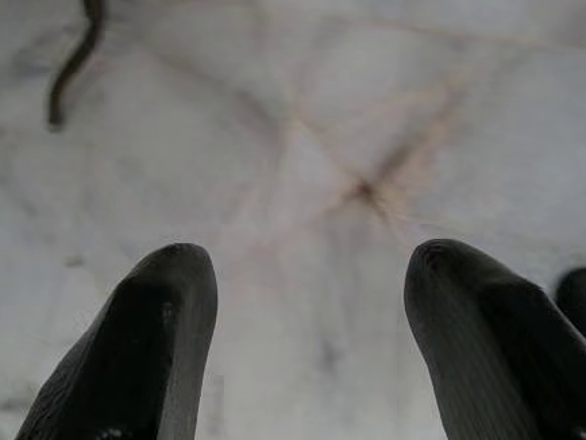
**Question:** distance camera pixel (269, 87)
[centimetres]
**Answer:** Approx. 79.8cm

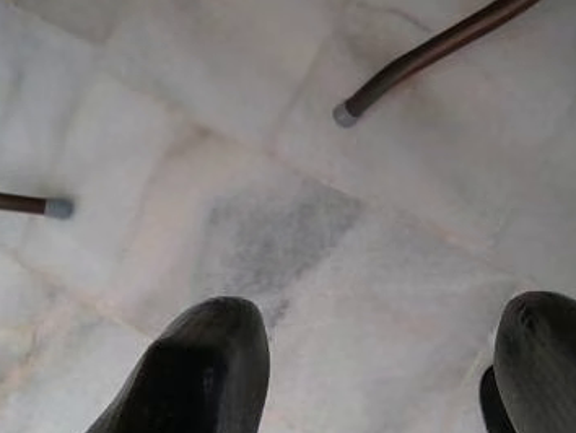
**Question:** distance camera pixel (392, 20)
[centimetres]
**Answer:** Approx. 78.5cm

